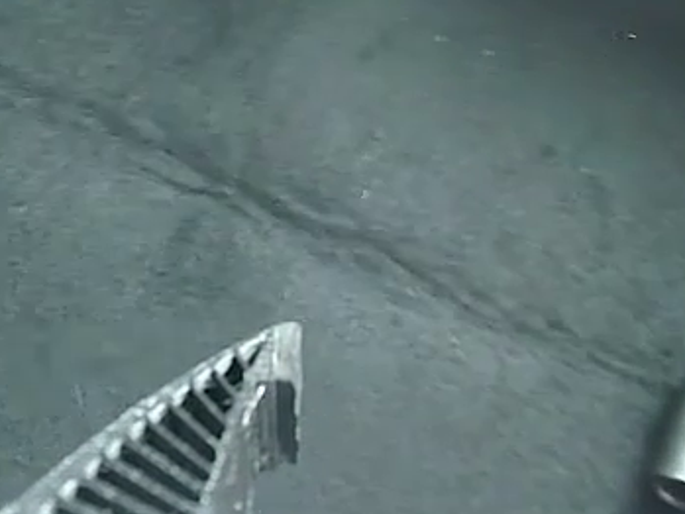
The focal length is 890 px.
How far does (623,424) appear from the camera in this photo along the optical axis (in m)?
0.239

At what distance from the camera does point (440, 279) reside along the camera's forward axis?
0.807 feet

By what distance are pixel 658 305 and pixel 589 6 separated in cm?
11.4

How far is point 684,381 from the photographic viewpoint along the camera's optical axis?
0.249 m

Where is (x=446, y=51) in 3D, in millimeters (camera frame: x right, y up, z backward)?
(33, 66, -283)

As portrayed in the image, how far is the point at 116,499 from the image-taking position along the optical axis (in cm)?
9.8

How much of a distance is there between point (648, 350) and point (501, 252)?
0.049 m

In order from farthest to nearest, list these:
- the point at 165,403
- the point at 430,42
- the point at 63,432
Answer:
the point at 430,42, the point at 63,432, the point at 165,403

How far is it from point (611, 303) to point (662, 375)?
24 mm

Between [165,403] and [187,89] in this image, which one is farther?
[187,89]

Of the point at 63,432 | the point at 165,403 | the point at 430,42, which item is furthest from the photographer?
the point at 430,42

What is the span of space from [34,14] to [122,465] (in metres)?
0.188

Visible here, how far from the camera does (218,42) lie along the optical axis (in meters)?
0.263

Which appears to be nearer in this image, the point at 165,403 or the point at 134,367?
the point at 165,403

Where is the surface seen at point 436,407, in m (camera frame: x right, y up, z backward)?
(0.024, -0.038, -0.229)

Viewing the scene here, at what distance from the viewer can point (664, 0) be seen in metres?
0.320

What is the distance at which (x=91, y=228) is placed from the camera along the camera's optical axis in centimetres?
22.8

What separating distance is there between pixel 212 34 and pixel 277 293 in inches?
3.35

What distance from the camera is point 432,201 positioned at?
257 mm

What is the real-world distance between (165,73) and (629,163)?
14.6cm

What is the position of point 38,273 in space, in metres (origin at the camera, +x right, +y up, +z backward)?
(-0.074, -0.004, -0.220)

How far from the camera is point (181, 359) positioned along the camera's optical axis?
21.9 centimetres
